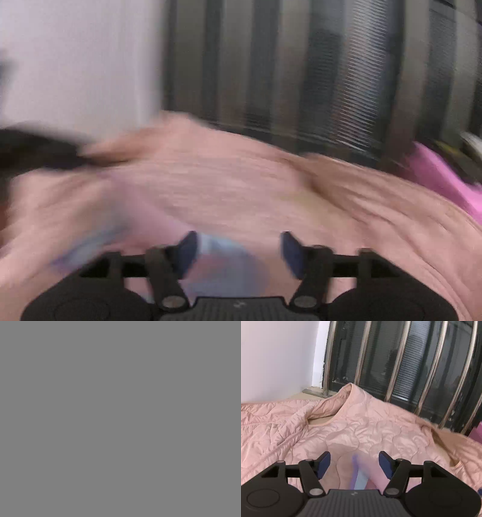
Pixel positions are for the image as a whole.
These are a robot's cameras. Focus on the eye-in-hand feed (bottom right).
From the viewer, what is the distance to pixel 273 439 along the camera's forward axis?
9.38 inches

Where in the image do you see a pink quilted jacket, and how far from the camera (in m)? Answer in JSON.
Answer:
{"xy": [355, 425], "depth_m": 0.394}

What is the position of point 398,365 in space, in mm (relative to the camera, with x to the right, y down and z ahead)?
(130, -187, 419)

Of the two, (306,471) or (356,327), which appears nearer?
(306,471)

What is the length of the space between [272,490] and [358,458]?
25.2cm

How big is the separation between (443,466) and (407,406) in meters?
0.296

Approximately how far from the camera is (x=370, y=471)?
268 millimetres

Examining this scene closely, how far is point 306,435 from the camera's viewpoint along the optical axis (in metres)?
0.313

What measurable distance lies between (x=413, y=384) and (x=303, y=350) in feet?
1.647

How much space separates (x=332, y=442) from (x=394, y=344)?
1.442ft

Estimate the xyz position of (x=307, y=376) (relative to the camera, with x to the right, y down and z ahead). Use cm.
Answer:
(-26.5, -21.4, 58.5)

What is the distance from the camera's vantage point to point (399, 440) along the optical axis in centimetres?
37.9

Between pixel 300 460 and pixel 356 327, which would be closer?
pixel 300 460

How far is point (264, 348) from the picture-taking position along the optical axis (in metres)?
0.279

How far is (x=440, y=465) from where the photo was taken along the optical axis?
314mm

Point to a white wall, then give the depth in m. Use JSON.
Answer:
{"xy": [268, 352], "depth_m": 0.302}

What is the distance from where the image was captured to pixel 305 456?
0.845 feet

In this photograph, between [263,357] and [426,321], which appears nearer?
[263,357]

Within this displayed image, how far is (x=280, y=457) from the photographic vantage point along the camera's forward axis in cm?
22.2
